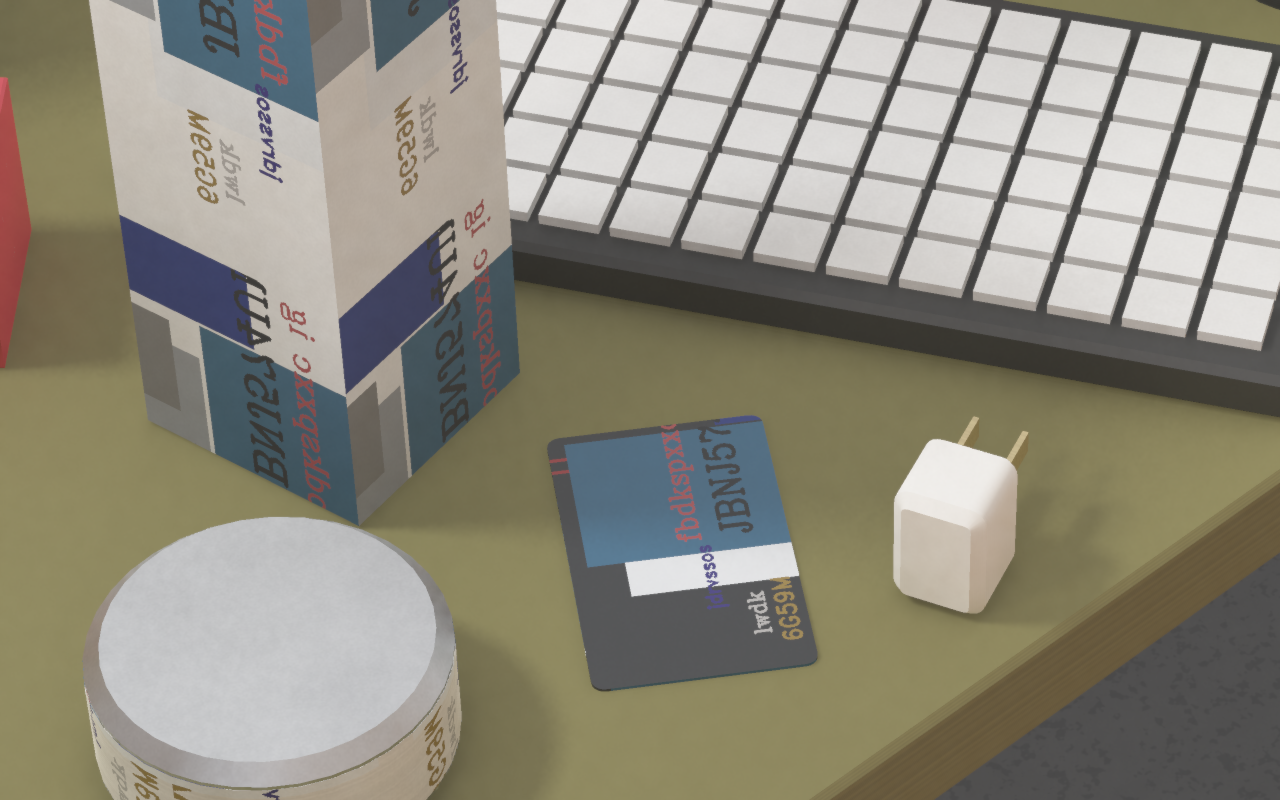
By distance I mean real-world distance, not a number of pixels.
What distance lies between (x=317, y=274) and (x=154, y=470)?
95mm

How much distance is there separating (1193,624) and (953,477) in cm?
128.7

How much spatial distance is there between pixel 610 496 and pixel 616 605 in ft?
0.122

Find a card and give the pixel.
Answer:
(680, 554)

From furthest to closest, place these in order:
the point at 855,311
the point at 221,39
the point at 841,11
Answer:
1. the point at 841,11
2. the point at 855,311
3. the point at 221,39

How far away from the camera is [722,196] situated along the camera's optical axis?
119.7 centimetres

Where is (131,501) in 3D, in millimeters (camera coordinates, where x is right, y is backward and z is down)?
(-125, -1147, 25)

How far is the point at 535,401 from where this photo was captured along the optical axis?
116.8 centimetres

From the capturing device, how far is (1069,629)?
3.637 ft

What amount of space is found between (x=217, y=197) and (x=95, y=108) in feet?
0.576

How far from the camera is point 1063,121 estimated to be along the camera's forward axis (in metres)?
1.215

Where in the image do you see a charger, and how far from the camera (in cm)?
(956, 522), 108.8 cm

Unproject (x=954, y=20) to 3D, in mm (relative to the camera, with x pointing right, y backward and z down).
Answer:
(84, -1246, -101)

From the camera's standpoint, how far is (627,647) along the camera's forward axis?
1105 millimetres

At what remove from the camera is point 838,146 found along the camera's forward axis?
1210 millimetres

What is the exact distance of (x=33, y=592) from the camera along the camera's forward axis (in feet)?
3.691

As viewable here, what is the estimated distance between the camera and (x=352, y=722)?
3.423ft

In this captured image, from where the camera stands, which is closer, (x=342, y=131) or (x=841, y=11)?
(x=342, y=131)
